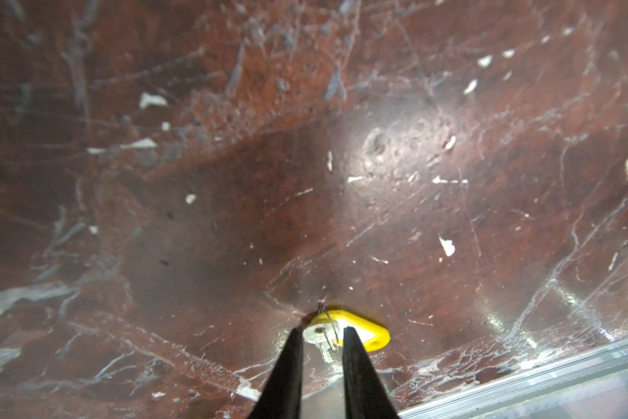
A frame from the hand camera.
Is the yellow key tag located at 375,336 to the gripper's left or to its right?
That's right.
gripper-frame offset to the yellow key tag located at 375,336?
Move 2.8 cm right, 2.5 cm down and 2.1 cm forward.
